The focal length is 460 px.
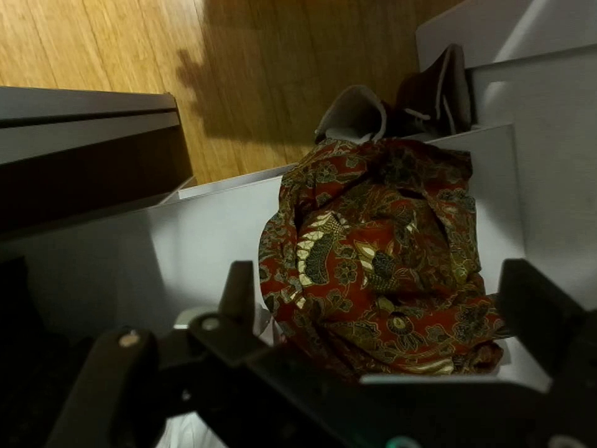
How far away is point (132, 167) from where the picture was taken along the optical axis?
1.179 meters

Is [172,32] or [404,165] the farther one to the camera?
[172,32]

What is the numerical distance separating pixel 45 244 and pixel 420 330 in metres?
0.713

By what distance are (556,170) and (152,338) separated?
74.9cm

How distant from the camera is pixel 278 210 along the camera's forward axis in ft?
2.758

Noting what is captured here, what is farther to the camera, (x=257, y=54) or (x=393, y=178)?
(x=257, y=54)

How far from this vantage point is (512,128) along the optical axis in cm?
81.0

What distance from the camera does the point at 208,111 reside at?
1.204m

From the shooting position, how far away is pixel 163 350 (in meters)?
0.114

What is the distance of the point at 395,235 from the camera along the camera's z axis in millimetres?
637

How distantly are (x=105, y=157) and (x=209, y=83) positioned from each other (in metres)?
0.332

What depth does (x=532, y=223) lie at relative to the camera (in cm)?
81.1

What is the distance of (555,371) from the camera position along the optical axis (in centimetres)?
13.0

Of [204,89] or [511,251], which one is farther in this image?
[204,89]

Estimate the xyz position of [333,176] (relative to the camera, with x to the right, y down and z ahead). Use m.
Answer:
(0.062, -0.085, 0.815)

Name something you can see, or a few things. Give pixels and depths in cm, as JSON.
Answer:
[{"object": "red patterned cloth", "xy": [385, 262], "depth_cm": 59.4}]

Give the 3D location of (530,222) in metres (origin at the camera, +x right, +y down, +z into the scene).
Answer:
(0.410, -0.003, 0.815)

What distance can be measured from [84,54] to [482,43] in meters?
0.943
